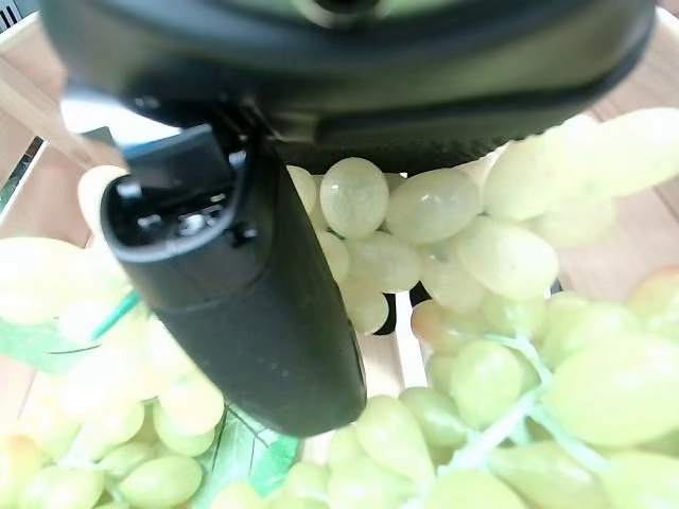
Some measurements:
**How far is the point at (532, 50) from me, looking through this camera in centimetres?**
4.3

**distance camera the point at (208, 143)
In centimetres, please.**
5.3

**Could you estimate how far the point at (625, 169) is from the camera in centimetres?**
8.1

